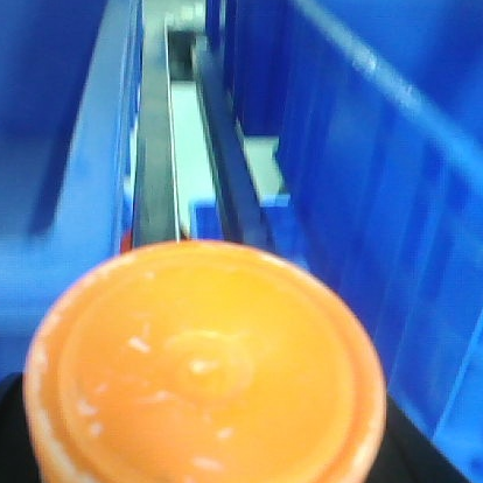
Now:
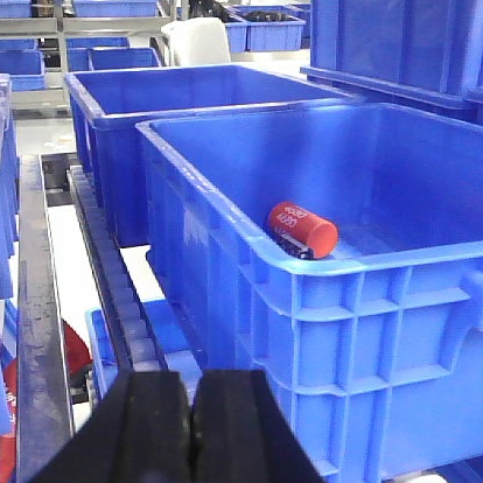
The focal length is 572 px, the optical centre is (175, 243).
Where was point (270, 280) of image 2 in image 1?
[466, 207]
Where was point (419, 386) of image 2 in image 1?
out of view
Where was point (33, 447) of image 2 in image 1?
hidden
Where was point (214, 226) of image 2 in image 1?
[384, 130]
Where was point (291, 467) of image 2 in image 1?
on the gripper
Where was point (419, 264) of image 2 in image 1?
out of view
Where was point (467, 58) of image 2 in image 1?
out of view
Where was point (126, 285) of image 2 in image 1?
[247, 181]
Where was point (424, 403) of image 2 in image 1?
out of view
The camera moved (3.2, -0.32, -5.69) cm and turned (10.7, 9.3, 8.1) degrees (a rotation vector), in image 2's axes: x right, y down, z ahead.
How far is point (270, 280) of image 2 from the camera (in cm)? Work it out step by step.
In image 1: (466, 207)
Lens distortion: small
With the camera's turn undone = (466, 207) rotated by (-10.7, -9.3, -8.1) degrees = (357, 281)
Parallax in x = 357 - 270 = 87 px
Pixels from centre = 357 - 175 = 182 px
Depth = (focal length · move right - pixels from centre · move ahead) / parallax = (572 · 3.2 - 182 · (-5.69)) / 87 = (1830.4 - (-1035.58)) / 87 = 2865.98 / 87 = 32.9 cm
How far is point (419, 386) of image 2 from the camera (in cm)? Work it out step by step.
In image 1: out of view, so can't triangulate
Depth by eye ≈ 33.2 cm
